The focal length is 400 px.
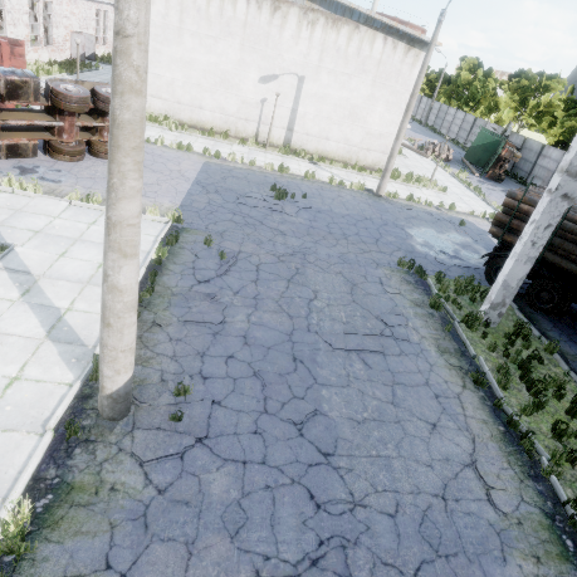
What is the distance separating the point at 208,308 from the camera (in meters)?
9.98

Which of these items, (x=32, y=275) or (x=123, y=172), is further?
(x=32, y=275)

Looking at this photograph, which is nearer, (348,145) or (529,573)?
(529,573)

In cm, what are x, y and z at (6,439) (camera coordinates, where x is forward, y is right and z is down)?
(633, -417, 221)

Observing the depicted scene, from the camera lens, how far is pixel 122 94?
14.0 ft

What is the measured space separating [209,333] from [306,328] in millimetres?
2429

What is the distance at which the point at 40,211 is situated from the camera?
39.3ft

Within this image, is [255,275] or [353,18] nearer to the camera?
[255,275]

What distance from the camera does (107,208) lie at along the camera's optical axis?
5.00 meters

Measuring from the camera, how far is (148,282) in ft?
33.9

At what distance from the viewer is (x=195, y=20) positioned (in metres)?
21.4

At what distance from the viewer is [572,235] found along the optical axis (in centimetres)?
1260

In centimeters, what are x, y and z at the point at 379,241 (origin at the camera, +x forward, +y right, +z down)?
(1609, 369, -193)

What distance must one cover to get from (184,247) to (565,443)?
10.8 metres

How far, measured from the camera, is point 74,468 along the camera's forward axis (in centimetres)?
620

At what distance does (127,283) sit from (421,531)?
5862mm

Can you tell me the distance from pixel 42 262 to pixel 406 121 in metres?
16.9

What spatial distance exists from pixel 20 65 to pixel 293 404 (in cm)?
2123

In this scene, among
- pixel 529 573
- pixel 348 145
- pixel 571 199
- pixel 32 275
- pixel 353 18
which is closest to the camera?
pixel 529 573

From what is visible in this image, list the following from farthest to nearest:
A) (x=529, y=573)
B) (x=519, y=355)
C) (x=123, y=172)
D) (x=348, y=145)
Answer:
(x=348, y=145) → (x=519, y=355) → (x=529, y=573) → (x=123, y=172)

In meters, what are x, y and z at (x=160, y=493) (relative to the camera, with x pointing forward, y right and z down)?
(6.17, -1.85, 2.95)

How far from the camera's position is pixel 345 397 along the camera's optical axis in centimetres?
855

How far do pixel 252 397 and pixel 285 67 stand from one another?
2112cm
